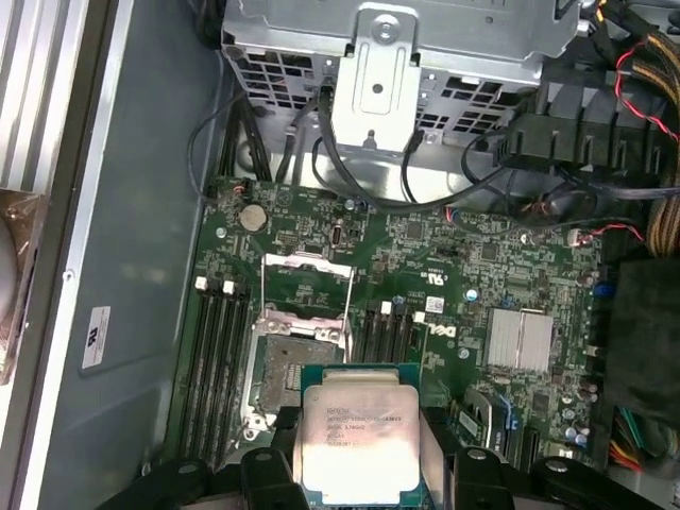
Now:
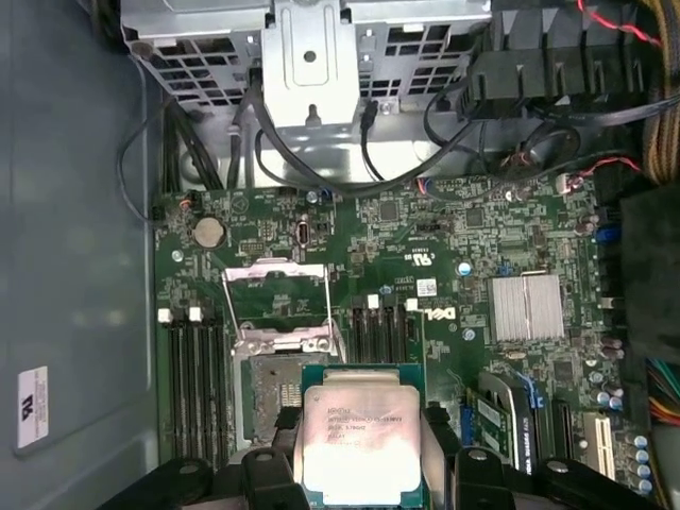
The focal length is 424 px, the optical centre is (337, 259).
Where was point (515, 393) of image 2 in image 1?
[495, 411]
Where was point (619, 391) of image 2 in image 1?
[586, 430]
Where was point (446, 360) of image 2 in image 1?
[439, 372]
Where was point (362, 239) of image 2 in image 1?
[387, 251]
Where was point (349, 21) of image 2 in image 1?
[416, 64]
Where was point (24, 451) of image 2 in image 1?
[85, 371]
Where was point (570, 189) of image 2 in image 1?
[579, 243]
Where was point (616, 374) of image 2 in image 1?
[587, 415]
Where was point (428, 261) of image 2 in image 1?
[441, 282]
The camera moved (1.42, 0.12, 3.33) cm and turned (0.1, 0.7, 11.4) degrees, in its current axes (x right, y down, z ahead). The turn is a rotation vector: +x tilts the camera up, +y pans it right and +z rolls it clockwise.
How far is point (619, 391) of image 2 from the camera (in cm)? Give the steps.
In image 1: (586, 430)
Lens distortion: small
Corrected for the turn = (586, 430) rotated by (-0.1, -0.7, -11.4) degrees = (608, 378)
Shift in y = 378 - 391 = -13 px
Pixels from centre = 378 - 259 = 119 px
Depth = (focal length × move down - pixels from centre × move ahead) / shift = (424 × 0.12 - 119 × 3.33) / (-13) = (50.88 - 396.27) / (-13) = -345.39 / (-13) = 26.6 cm
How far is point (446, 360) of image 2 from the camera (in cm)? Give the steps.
In image 1: (439, 372)
Lens distortion: small
Corrected for the turn = (439, 372) rotated by (-0.1, -0.7, -11.4) degrees = (454, 351)
Shift in y = 351 - 360 = -9 px, too small to triangulate
Estimated depth ≈ 28.1 cm
